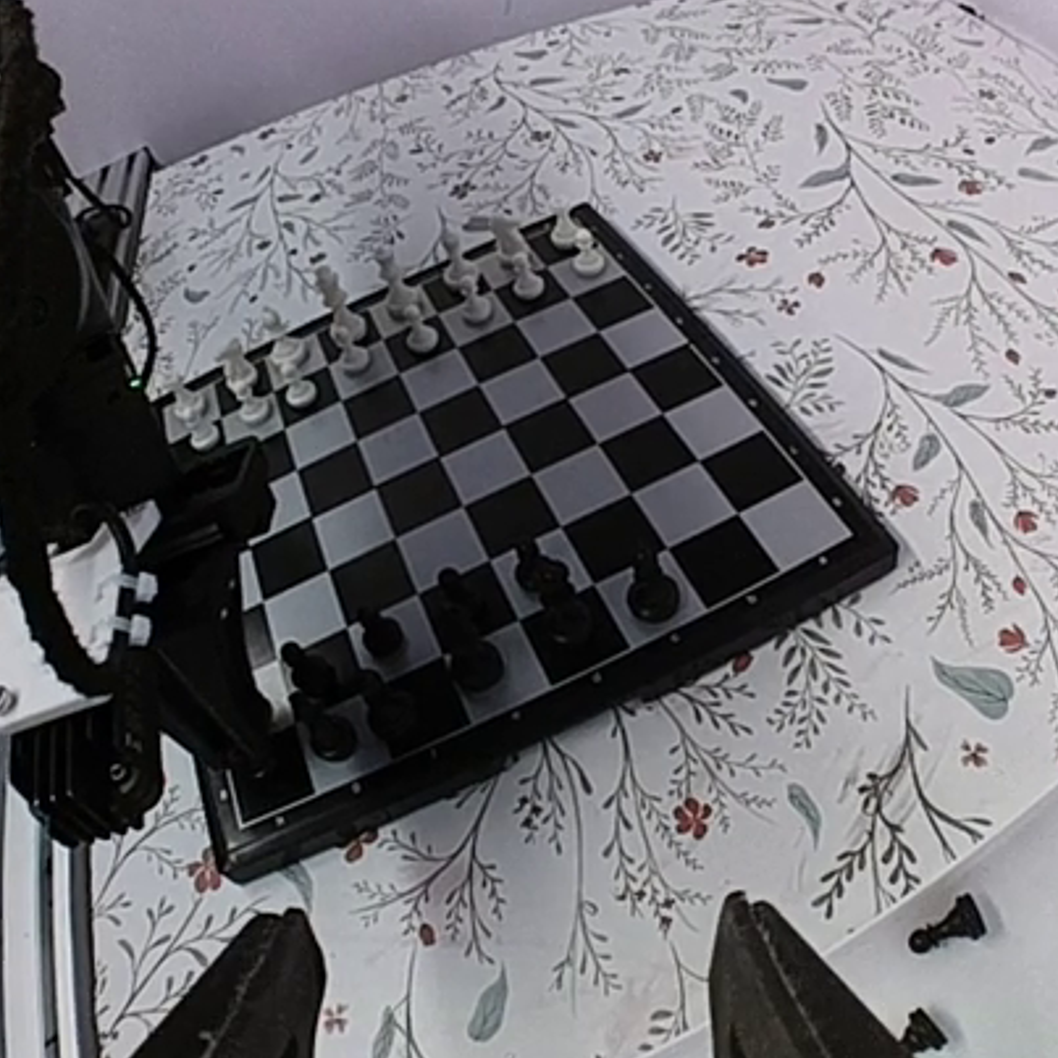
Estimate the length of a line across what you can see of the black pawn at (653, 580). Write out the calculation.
Actual span ≈ 2.6 cm
Edge pixels: (653, 552), (653, 623)
Span in pixels = 623 - 552 = 71 px
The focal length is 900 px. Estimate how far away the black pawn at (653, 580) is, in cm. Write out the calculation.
Distance = focal length · actual span / span in pixels = 900 · 2.6 / 71 = 33.0 cm
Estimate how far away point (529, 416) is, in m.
0.400
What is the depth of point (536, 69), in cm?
66.3
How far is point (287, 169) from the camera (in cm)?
65.6
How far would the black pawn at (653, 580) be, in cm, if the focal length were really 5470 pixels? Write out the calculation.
Distance = focal length · actual span / span in pixels = 5470 · 2.6 / 71 = 200.3 cm
